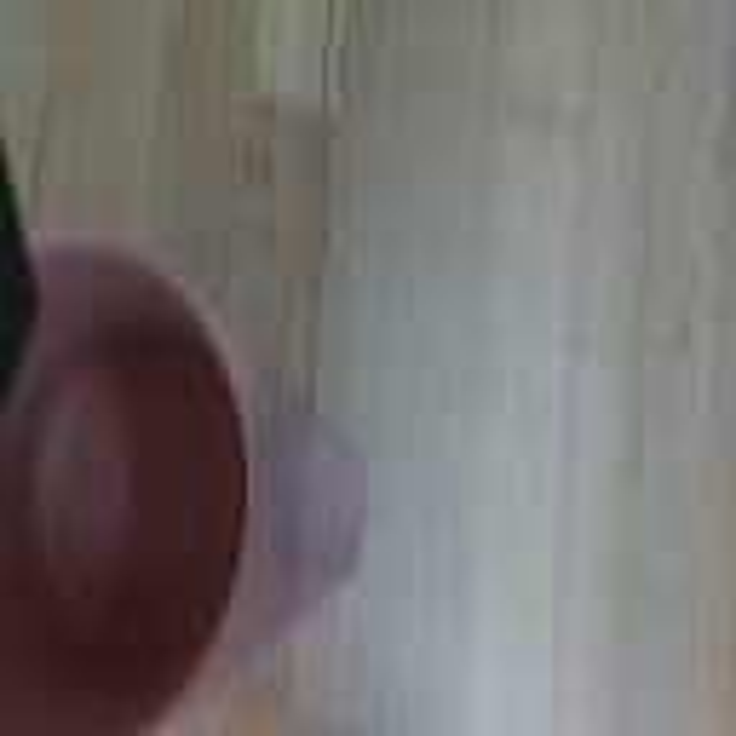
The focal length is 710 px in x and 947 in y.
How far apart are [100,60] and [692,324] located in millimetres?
242

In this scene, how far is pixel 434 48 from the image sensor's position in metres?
0.283

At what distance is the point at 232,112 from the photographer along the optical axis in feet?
0.906

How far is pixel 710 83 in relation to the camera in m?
0.292

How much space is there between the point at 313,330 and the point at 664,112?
0.156 m

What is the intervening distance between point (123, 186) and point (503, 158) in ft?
0.482

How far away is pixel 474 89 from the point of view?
11.14 inches

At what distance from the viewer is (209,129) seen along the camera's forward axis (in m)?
0.275

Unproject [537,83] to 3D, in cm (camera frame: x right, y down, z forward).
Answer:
(6.7, -8.5, 28.5)

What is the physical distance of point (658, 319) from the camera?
0.281 m

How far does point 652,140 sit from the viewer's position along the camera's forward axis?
0.288m

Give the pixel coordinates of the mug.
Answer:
[129,503]

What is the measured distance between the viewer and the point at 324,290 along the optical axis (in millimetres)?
274

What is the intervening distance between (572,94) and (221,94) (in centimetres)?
13.9

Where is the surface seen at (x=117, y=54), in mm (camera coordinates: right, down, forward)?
(-96, -89, 273)
